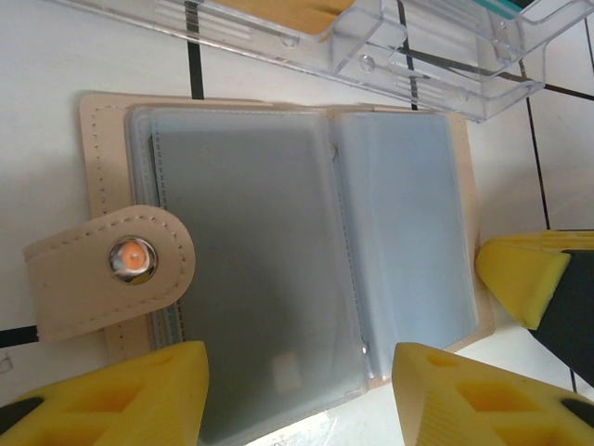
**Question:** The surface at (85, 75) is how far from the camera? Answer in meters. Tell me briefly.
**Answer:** It's 0.101 m away.

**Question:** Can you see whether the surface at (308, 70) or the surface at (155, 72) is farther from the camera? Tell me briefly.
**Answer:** That's the surface at (308, 70).

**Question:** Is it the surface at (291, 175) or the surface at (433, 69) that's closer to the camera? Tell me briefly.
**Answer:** The surface at (291, 175), it seems.

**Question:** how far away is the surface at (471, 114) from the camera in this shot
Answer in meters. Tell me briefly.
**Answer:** Around 0.187 m.

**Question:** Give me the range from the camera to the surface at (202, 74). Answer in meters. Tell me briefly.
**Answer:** Approximately 0.118 m.

